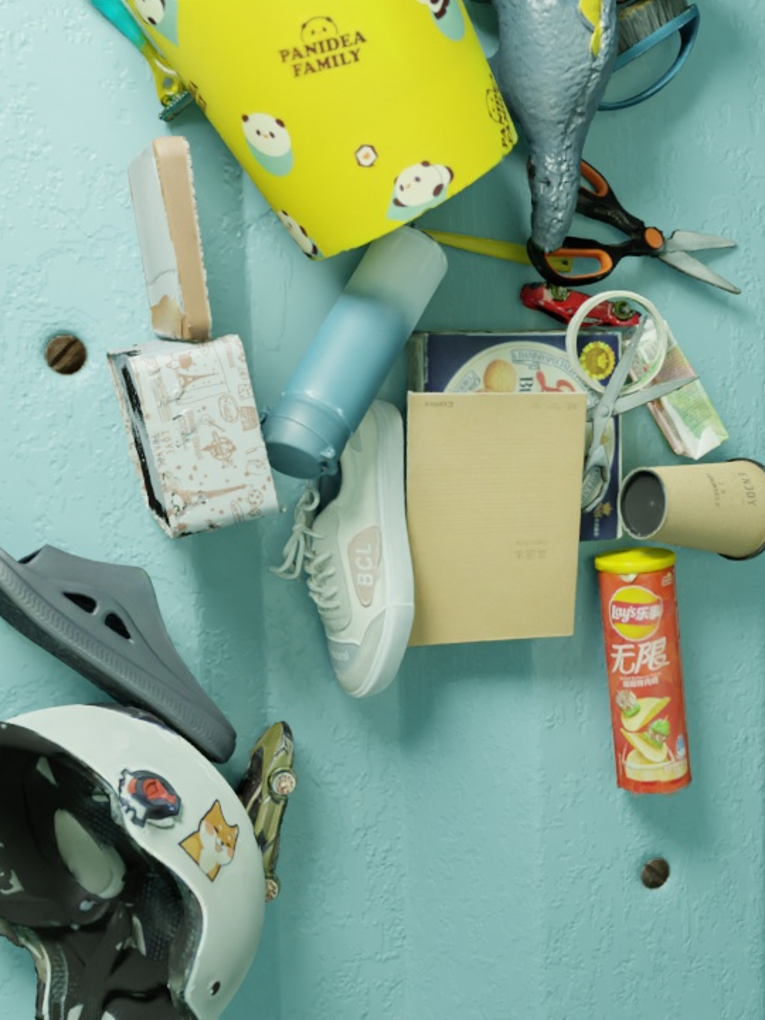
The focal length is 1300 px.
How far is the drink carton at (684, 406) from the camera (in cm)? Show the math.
Opposite edges: (640, 320), (713, 449)
True size ≈ 13.1 cm
Apparent size = √((713 − 640)² + (449 − 320)²) = 148 px
Distance from the camera = focal length × true size ÷ apparent size = 1300 × 13.1 ÷ 148 = 115.1 cm
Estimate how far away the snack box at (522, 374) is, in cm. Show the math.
Opposite edges: (407, 353), (620, 353)
True size ≈ 18.0 cm
Apparent size = 620 − 407 = 213 px
Distance from the camera = focal length × true size ÷ apparent size = 1300 × 18.0 ÷ 213 = 109.9 cm
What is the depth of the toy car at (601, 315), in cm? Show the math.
Opposite edges: (519, 294), (638, 322)
True size ≈ 10.4 cm
Apparent size = √((638 − 519)² + (322 − 294)²) = 122 px
Distance from the camera = focal length × true size ÷ apparent size = 1300 × 10.4 ÷ 122 = 110.8 cm
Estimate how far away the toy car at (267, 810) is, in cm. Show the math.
Opposite edges: (292, 732), (266, 898)
True size ≈ 13.5 cm
Apparent size = √((292 − 266)² + (898 − 732)²) = 168 px
Distance from the camera = focal length × true size ÷ apparent size = 1300 × 13.5 ÷ 168 = 104.5 cm
